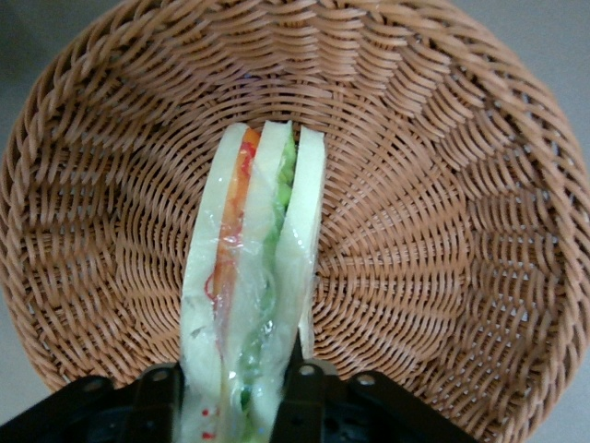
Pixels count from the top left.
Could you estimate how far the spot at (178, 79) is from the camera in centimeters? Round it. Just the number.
18
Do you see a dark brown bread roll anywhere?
no
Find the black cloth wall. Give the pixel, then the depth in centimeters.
no black cloth wall in this image
